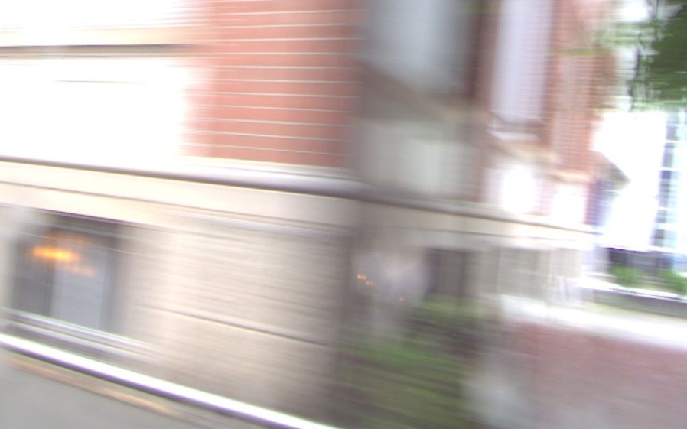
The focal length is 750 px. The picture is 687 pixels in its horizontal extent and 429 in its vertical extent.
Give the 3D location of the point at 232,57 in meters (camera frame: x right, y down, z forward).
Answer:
(-0.67, -0.90, 4.47)

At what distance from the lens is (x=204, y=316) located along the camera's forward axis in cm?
432

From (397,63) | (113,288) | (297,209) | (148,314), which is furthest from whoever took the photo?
(397,63)

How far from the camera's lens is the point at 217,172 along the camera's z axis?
14.5ft

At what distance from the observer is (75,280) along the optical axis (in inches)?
201

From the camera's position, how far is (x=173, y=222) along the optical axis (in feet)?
14.7

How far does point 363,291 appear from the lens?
466cm

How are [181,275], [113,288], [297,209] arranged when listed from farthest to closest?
[113,288] > [181,275] > [297,209]

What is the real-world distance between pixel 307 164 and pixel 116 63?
5.85 ft

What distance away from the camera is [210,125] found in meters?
4.54

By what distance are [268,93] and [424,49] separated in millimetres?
2740

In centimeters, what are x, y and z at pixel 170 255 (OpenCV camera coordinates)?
(-106, 24, 449)

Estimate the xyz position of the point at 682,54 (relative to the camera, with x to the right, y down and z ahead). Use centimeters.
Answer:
(192, -88, 459)

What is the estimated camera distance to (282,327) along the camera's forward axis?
4.11 meters

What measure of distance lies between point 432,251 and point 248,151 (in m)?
2.42

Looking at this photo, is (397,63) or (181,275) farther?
(397,63)

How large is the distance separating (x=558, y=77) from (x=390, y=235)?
662 cm

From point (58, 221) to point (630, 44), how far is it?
3.87 m

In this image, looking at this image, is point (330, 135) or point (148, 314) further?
point (148, 314)

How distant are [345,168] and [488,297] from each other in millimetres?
3492

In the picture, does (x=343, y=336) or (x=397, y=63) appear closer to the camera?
(x=343, y=336)

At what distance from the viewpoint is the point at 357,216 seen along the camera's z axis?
4.55 meters

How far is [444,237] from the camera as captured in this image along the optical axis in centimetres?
662
